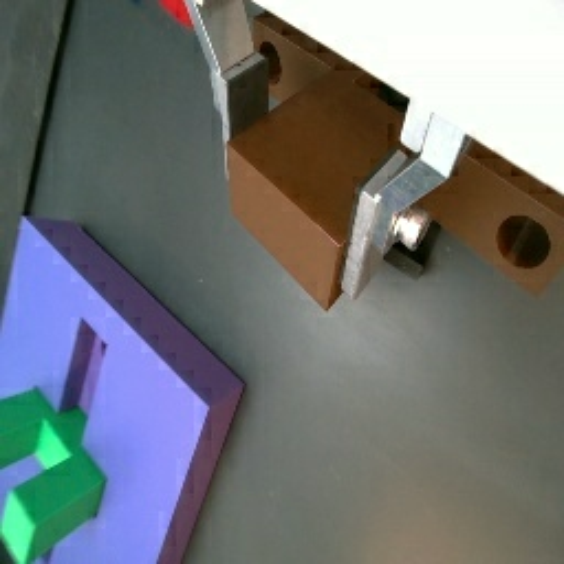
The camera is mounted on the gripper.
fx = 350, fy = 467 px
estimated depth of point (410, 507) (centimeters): 23.4
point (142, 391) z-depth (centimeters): 25.9
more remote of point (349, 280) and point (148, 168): point (148, 168)
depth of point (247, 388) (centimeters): 28.4
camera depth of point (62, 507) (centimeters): 24.8
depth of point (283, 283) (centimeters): 26.8
